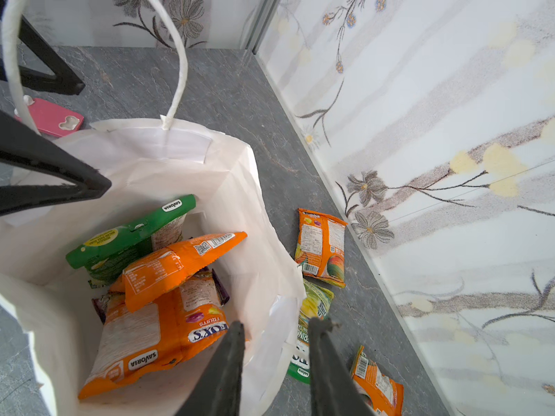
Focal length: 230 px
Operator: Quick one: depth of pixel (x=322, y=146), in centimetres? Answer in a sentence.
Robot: From the viewpoint of this photo, pixel (x=322, y=146) is 64.5 centimetres away.
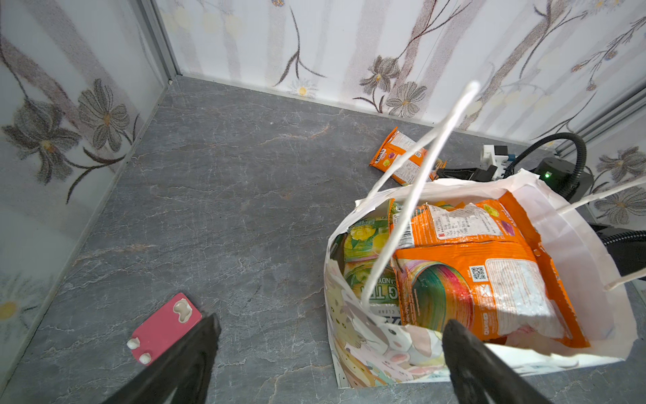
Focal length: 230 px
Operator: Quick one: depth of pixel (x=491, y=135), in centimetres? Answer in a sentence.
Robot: From the viewpoint of this photo, pixel (x=491, y=135) is 73.0 centimetres away.
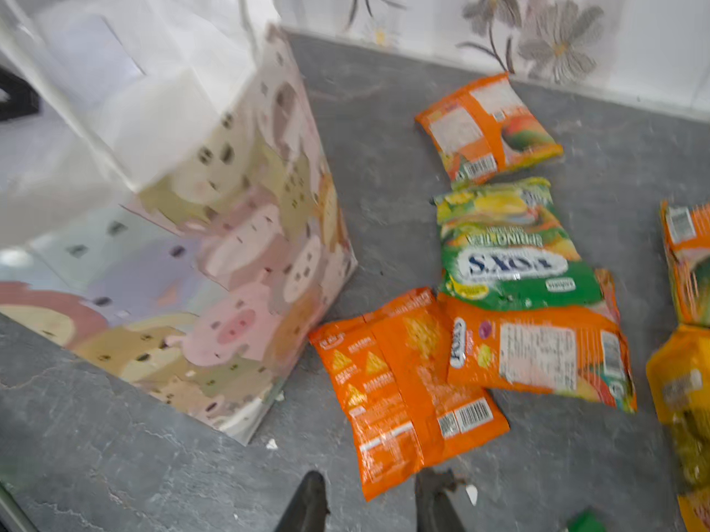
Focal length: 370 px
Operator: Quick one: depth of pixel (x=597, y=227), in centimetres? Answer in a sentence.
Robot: From the viewpoint of this photo, pixel (x=597, y=227) is 39.5 centimetres away.
